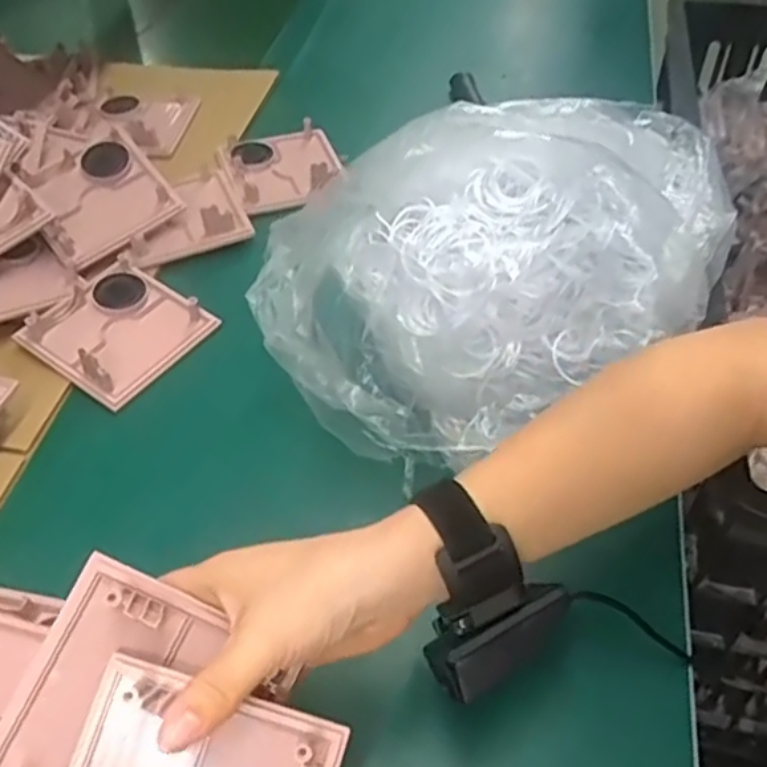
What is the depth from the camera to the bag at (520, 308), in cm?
48.7
